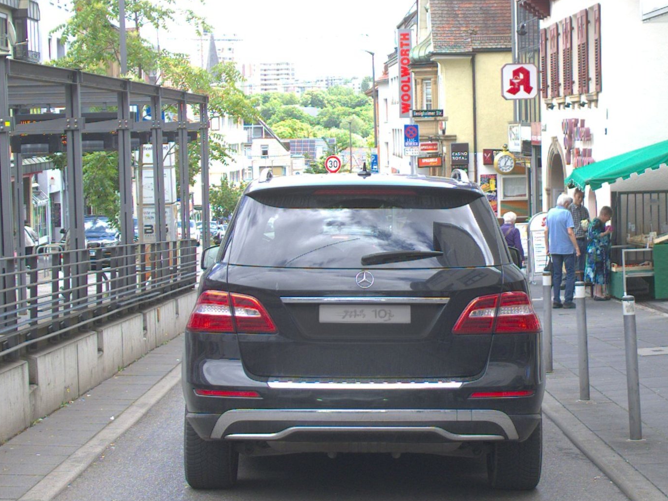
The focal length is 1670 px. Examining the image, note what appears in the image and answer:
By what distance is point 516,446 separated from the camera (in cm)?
813

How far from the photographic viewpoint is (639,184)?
2838 centimetres

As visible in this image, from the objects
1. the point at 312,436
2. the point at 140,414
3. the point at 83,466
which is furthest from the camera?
the point at 140,414

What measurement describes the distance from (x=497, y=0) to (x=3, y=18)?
63.8 feet

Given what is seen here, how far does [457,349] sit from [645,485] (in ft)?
6.18

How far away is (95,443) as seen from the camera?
11.1 metres

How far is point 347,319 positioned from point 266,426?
2.13 feet

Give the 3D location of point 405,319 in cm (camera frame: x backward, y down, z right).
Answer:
(-816, 34, 35)

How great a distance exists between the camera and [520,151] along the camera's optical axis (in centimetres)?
5383

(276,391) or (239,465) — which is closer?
(276,391)

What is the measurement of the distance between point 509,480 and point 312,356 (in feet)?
4.41

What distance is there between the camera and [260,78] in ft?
107

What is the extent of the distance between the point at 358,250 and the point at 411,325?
1.50 ft

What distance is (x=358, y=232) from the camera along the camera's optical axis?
8.24 metres

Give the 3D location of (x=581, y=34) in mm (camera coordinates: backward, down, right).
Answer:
(-32976, -4225, 4894)

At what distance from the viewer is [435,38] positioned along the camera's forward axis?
71.6 meters

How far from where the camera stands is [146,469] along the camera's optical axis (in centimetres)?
992

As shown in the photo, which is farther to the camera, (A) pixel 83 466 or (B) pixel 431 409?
(A) pixel 83 466

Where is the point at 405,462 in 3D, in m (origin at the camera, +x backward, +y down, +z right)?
(-8.38, 1.05, 0.36)

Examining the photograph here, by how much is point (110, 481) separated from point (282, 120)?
874 inches

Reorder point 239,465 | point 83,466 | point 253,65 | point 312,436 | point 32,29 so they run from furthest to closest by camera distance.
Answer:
point 32,29 → point 253,65 → point 83,466 → point 239,465 → point 312,436

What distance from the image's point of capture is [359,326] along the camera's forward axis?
8102 millimetres

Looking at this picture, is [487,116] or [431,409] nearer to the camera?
[431,409]
